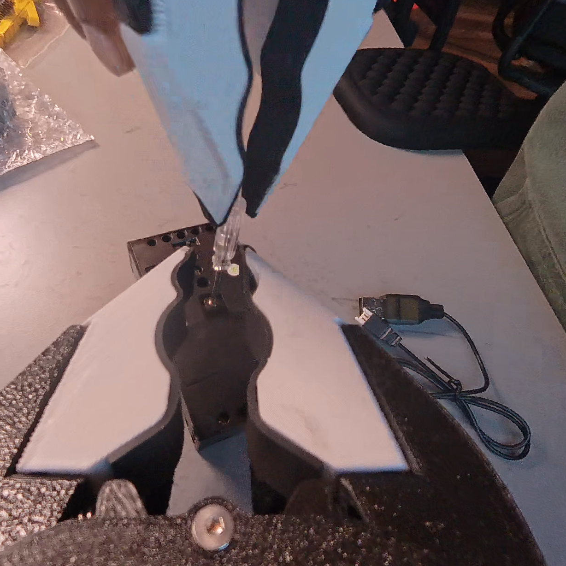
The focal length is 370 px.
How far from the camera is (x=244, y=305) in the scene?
0.177 m

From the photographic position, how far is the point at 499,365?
0.740 ft

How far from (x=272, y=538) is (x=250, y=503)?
4.64 inches

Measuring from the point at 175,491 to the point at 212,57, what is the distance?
15.4cm

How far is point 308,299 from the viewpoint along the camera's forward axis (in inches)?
4.31

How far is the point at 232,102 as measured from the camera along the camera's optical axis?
9.1cm

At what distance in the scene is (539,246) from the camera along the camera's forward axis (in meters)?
0.276

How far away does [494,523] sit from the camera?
0.202 feet

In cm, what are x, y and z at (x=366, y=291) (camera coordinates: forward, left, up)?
(23.2, -4.6, -0.6)

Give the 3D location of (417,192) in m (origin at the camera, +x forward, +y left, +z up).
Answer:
(0.296, -0.094, 0.065)

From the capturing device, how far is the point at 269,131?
0.372ft

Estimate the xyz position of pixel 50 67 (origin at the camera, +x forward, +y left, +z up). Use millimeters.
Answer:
(278, 190, 174)

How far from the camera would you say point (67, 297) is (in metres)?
0.179

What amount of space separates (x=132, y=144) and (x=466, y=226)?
242mm

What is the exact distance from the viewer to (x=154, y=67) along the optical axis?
77 mm
